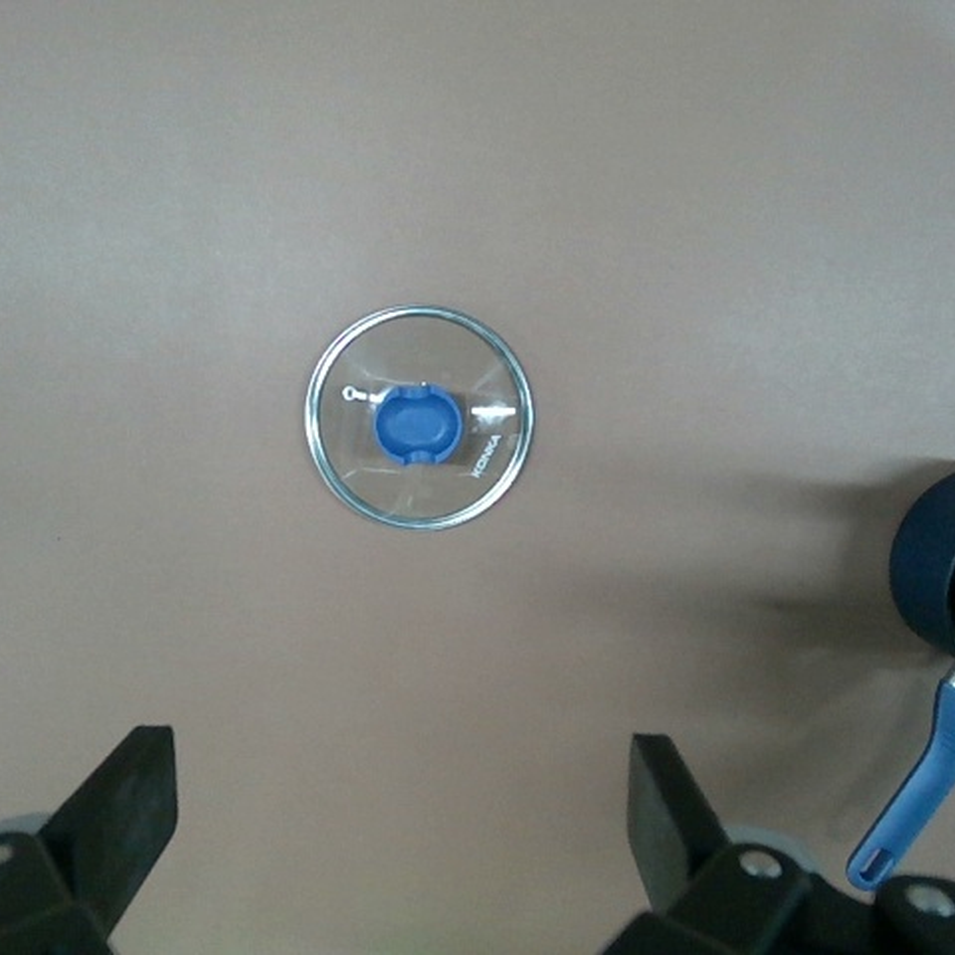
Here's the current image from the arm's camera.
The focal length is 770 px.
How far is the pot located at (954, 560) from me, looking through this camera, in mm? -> The pot located at (954, 560) sits about 532 millimeters away.
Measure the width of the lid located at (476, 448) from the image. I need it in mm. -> Around 177 millimeters, I'd say.
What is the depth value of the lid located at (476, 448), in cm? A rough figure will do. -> Estimated at 60 centimeters.
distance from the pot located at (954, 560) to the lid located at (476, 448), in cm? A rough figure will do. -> I'd say 35 centimeters.
